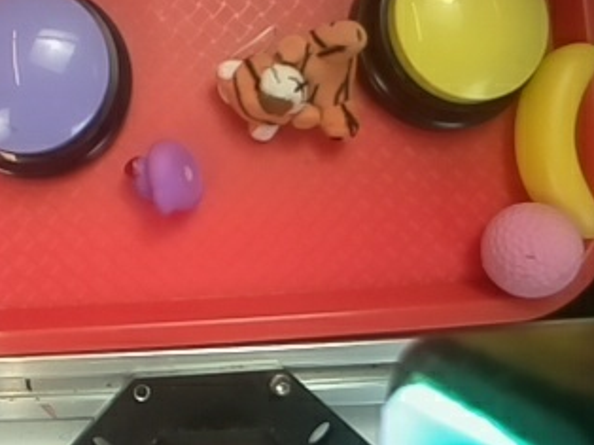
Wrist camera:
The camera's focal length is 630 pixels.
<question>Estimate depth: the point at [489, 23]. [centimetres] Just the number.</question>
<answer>27.5</answer>
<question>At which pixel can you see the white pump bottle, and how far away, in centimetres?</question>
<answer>not in the image</answer>
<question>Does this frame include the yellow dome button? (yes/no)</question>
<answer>yes</answer>
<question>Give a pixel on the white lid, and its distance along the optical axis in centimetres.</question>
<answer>can't see any white lid</answer>
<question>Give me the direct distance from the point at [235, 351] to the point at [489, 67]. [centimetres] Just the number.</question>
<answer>16.0</answer>
